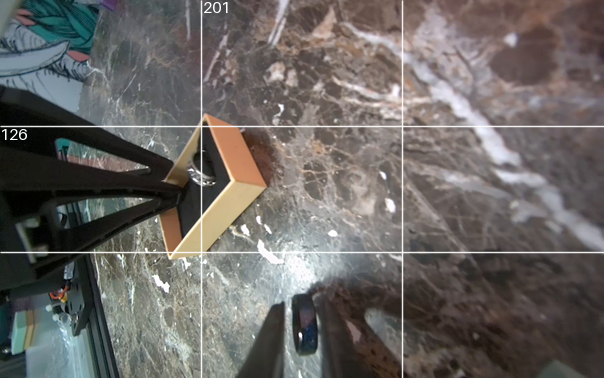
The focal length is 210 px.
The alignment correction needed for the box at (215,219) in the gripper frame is 5 cm left and 2 cm up.
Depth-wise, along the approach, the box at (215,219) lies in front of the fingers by 4 cm.
